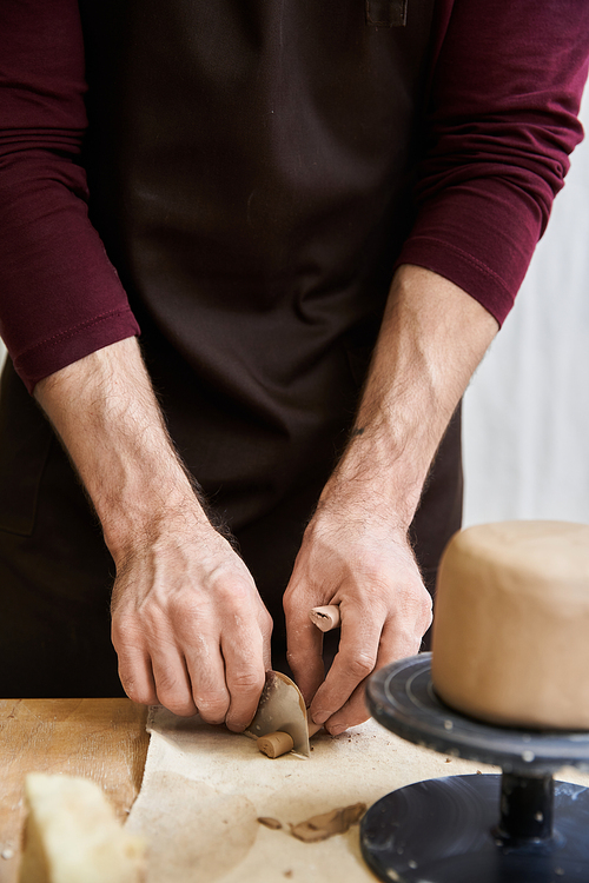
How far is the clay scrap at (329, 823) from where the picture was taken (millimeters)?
637
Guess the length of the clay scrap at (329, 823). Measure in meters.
0.041
